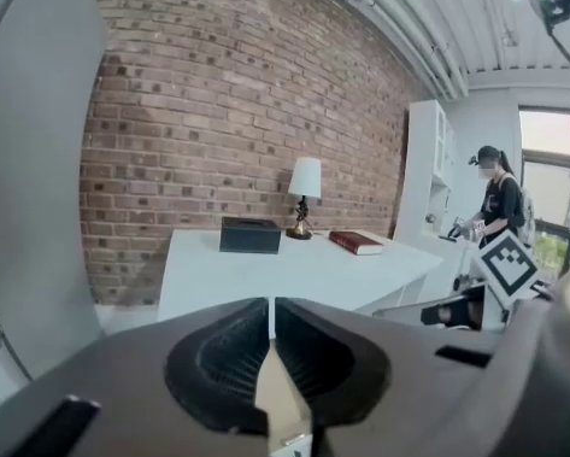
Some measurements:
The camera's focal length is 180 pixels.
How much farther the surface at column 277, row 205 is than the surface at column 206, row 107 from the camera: 315mm.
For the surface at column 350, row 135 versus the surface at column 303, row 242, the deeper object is the surface at column 350, row 135.
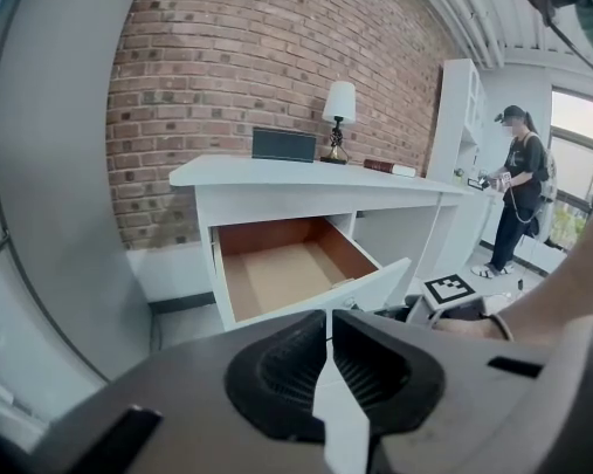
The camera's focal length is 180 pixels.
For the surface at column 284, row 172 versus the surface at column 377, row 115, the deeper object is the surface at column 377, row 115.
